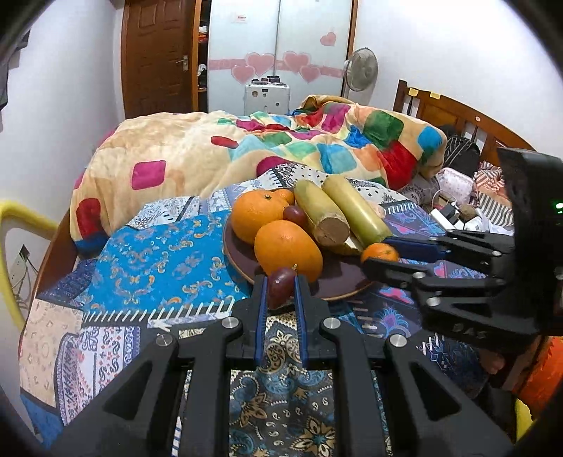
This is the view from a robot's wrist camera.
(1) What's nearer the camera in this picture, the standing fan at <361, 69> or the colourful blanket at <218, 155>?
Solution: the colourful blanket
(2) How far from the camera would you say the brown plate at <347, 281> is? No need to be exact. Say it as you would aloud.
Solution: one hundred ninety-nine millimetres
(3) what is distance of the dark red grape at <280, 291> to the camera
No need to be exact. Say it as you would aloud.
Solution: one hundred seventeen millimetres
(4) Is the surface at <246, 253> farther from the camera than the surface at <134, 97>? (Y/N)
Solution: N
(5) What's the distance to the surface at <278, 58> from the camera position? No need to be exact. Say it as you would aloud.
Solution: one thousand five hundred thirty-eight millimetres
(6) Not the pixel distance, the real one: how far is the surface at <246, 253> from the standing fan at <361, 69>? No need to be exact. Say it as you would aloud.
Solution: one thousand eight hundred forty-three millimetres
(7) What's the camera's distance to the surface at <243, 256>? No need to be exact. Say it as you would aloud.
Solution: two hundred eighteen millimetres
